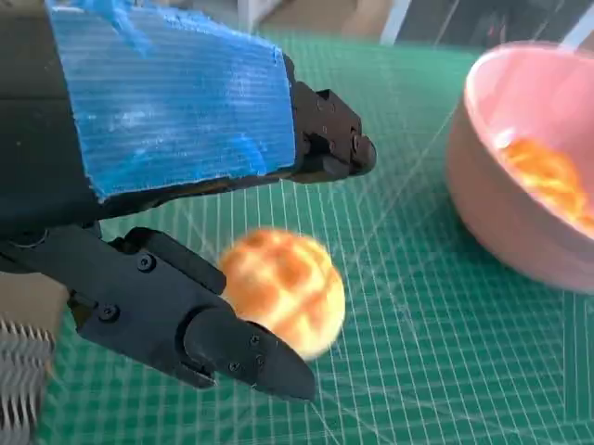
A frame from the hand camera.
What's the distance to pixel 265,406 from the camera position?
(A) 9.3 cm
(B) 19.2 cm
(B) 19.2 cm
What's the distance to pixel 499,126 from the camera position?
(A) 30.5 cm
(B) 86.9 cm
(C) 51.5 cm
(A) 30.5 cm
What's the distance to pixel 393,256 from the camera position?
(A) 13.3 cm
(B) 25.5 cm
(B) 25.5 cm
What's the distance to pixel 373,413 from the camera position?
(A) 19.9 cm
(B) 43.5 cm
(A) 19.9 cm
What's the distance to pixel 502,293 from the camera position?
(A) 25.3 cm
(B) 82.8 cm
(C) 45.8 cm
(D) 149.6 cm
(A) 25.3 cm
